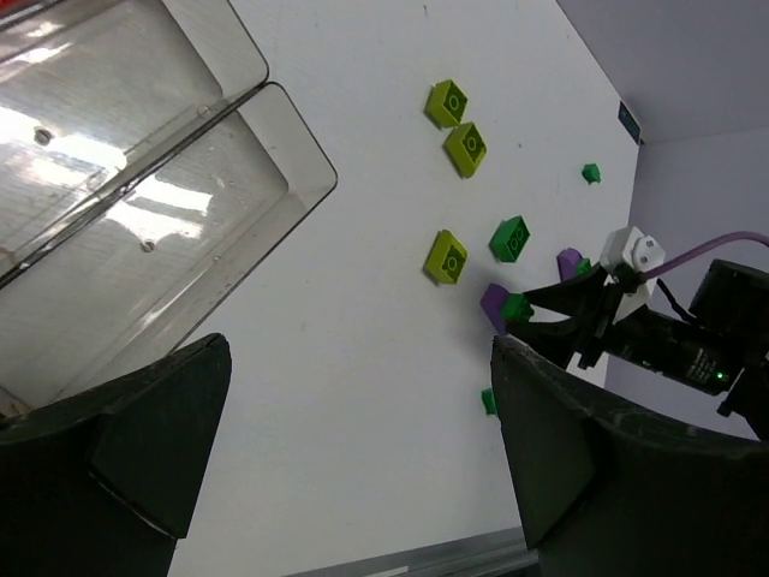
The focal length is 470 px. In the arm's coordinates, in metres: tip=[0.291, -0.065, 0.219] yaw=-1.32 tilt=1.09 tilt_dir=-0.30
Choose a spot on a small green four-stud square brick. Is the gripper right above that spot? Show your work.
Small green four-stud square brick: pixel (517, 309)
Going straight down, the gripper lands at: (137, 312)
Error right in the image ≈ 0.389 m
Error up in the image ≈ -0.013 m
Image right, in the arm's axes = (cos(yaw), sin(yaw)) = (cos(-1.32), sin(-1.32)) = (0.248, -0.969)
Image up, in the arm's axes = (-sin(yaw), cos(yaw)) = (0.969, 0.248)
Move = error right × image right + error up × image up = 0.389 × (0.248, -0.969) + (-0.013) × (0.969, 0.248) = (0.084, -0.380) m
Goal = tip + move = (0.291, -0.065) + (0.084, -0.380) = (0.375, -0.445) m
Distance to move = √(0.084² + (-0.380)²) = 0.389 m
Lined up (within 0.02 m)? 0.389 ≥ 0.02, so no
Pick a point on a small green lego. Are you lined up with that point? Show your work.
Small green lego: pixel (447, 257)
Going straight down, the gripper lands at: (137, 312)
Error right in the image ≈ 0.285 m
Error up in the image ≈ 0.043 m
Image right, in the arm's axes = (cos(yaw), sin(yaw)) = (cos(-1.32), sin(-1.32)) = (0.248, -0.969)
Image up, in the arm's axes = (-sin(yaw), cos(yaw)) = (0.969, 0.248)
Move = error right × image right + error up × image up = 0.285 × (0.248, -0.969) + 0.043 × (0.969, 0.248) = (0.112, -0.266) m
Goal = tip + move = (0.291, -0.065) + (0.112, -0.266) = (0.403, -0.331) m
Distance to move = √(0.112² + (-0.266)²) = 0.289 m
Lined up (within 0.02 m)? 0.289 ≥ 0.02, so no
